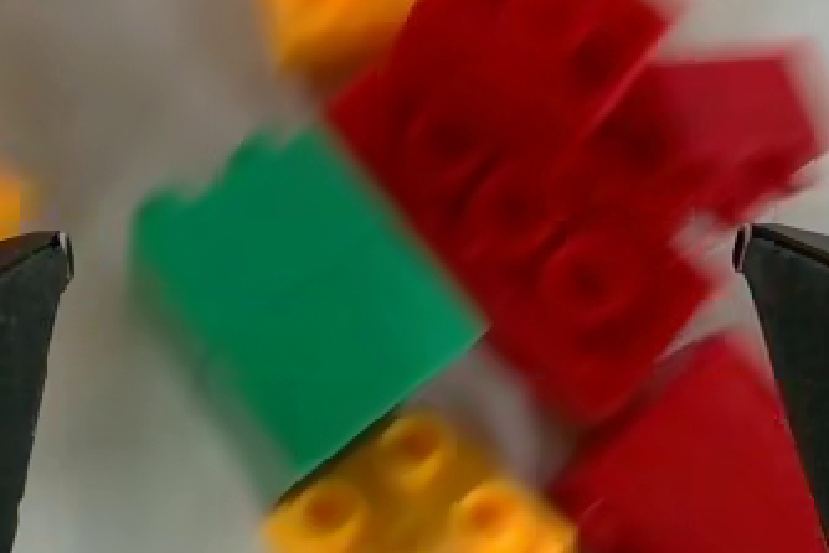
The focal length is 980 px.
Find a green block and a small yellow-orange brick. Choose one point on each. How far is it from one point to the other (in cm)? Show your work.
Green block: pixel (299, 286), depth ≈ 12.8 cm
Small yellow-orange brick: pixel (413, 546), depth ≈ 12.6 cm
Difference in the image plane ≈ 3.7 cm
Depth difference = 12.8 - 12.6 = 0.2 cm
Distance = sqrt(difference in the image plane^2 + depth difference^2) = sqrt(3.7^2 + 0.2^2) = 3.7 cm
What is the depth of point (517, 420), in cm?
15.2
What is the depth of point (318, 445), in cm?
11.9
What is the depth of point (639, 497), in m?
0.138
